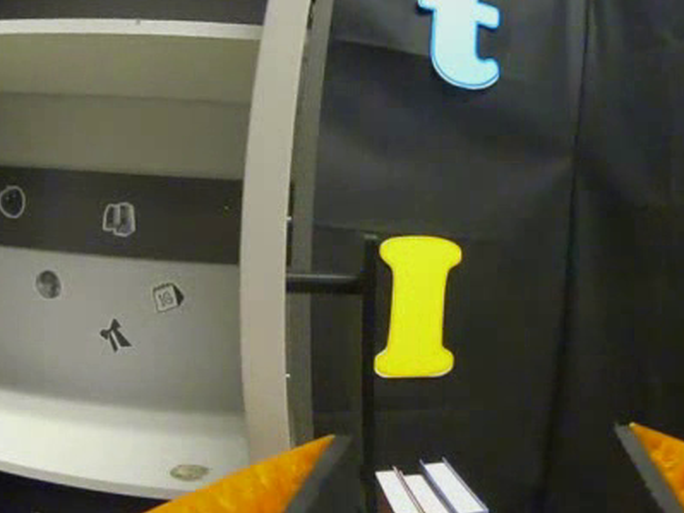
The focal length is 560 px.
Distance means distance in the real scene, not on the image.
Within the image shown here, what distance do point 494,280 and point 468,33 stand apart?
59.1 centimetres

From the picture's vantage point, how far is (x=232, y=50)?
474mm

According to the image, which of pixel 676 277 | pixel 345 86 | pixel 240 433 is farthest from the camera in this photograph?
pixel 345 86

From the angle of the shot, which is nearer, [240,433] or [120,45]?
[120,45]

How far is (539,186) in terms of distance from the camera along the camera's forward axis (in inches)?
42.23

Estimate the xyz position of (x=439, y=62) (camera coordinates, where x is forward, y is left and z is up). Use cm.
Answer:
(103.1, -18.7, 44.3)

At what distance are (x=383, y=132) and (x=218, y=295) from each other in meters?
0.52

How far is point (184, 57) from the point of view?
50.0 centimetres

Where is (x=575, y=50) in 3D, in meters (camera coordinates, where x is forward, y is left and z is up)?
(1.087, -0.521, 0.534)

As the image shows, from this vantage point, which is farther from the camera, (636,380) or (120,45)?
(636,380)

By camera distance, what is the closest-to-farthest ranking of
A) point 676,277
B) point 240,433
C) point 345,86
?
point 240,433, point 676,277, point 345,86

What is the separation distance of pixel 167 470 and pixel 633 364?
87.1cm

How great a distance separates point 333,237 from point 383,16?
51.8cm

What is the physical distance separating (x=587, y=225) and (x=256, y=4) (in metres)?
0.83

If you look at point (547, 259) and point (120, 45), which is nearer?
point (120, 45)

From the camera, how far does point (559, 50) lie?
1.08 metres

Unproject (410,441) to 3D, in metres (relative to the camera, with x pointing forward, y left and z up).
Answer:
(1.051, -0.120, -0.427)

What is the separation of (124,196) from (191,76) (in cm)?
20.4

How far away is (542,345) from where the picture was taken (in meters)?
1.08

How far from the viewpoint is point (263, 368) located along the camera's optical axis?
0.18 meters

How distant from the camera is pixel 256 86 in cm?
17.6

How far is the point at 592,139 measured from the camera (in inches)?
42.53

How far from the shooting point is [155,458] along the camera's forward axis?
1.683 ft
